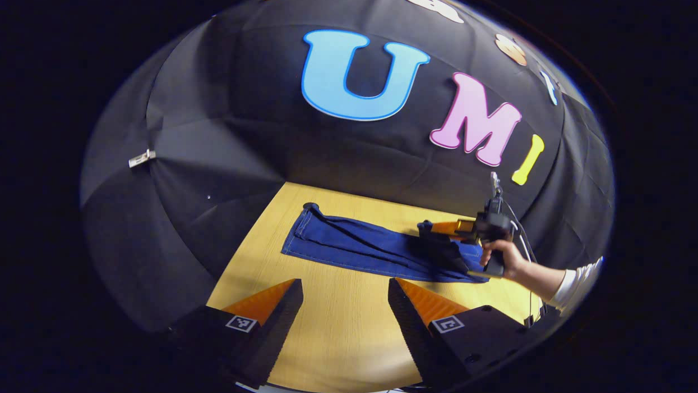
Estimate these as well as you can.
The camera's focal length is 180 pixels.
**What's the depth of the spot at pixel (299, 201) in this frame?**
62.1 cm

**distance from camera to the spot at pixel (382, 270)?**
43.8 cm

**How far away from the viewer does the wooden table located at (336, 333) sit?**
26.3 cm

**Would you say the spot at pixel (386, 250) or the spot at pixel (333, 109) is farther from the camera?**
The spot at pixel (386, 250)

**Which is farther away in this picture, the spot at pixel (273, 260) or the spot at pixel (283, 234)?**
The spot at pixel (283, 234)

